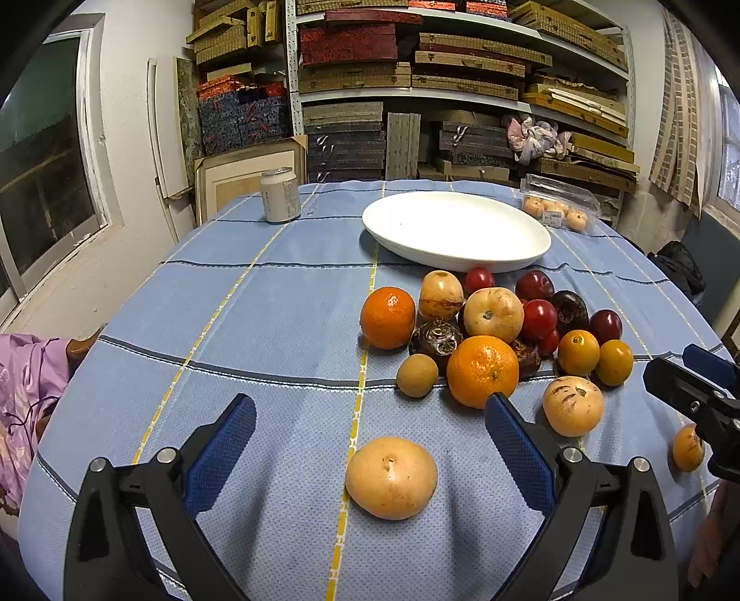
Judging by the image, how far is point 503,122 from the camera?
112.4 cm

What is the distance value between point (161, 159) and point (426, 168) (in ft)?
4.66

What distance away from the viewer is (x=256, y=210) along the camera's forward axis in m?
0.52

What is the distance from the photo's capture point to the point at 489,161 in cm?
119.8

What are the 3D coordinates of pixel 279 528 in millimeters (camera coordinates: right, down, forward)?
(-51, 118, 118)

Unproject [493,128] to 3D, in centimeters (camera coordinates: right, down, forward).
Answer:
(60.8, -92.7, 110.0)

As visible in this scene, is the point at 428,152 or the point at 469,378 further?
the point at 428,152

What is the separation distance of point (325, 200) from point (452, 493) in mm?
544

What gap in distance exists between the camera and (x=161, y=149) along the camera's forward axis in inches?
37.57

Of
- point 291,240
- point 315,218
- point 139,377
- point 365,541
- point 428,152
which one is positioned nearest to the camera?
point 365,541

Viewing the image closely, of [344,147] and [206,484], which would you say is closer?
[206,484]

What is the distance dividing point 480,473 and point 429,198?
16.66 inches

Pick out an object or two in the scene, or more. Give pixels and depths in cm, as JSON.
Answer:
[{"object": "pale tan round fruit", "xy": [391, 477], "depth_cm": 11.4}, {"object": "blue checked tablecloth", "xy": [278, 296], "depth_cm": 28.6}, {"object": "empty white oval plate", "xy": [456, 229], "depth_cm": 39.7}]

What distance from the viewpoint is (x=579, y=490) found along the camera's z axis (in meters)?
0.05

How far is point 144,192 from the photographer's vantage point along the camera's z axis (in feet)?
3.09

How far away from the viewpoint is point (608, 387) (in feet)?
0.57

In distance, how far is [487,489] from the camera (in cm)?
13.3

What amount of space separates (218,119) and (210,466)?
1763mm
